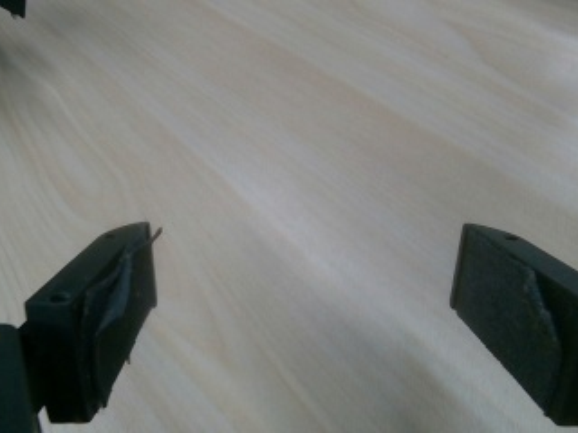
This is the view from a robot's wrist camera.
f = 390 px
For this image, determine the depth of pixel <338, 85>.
0.197 m
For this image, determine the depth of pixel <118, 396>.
0.133 m
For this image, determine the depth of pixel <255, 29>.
0.230 m
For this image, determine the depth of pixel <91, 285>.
0.067 m
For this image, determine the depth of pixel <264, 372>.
0.132 m
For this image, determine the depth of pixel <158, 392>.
0.132 m
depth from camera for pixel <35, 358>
0.061 m
